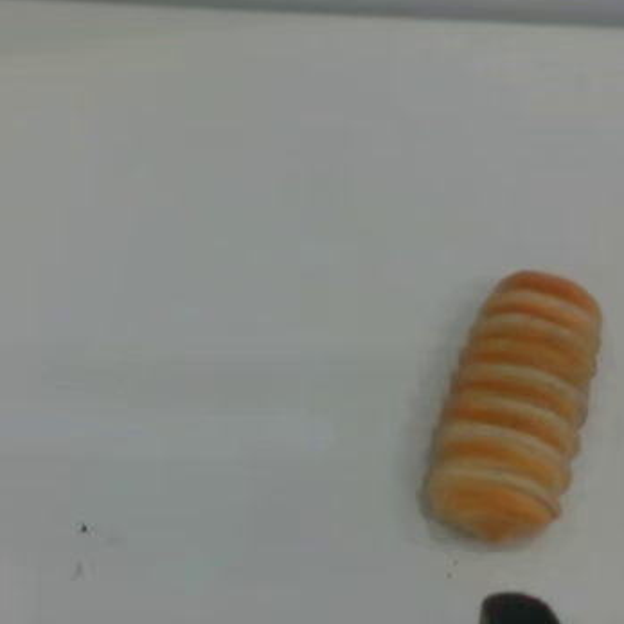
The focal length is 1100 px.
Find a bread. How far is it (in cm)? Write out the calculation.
Location: (506, 448)
Endpoints: (452, 389), (581, 424)
Size in pixels = √((581 − 452)² + (424 − 389)²) = 134 px
True size ≈ 6.2 cm
Depth = focal length × true size / size in pixels = 1100 × 6.2 / 134 = 50.9 cm
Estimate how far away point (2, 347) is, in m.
0.555
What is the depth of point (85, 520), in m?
0.507
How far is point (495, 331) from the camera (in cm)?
53.8
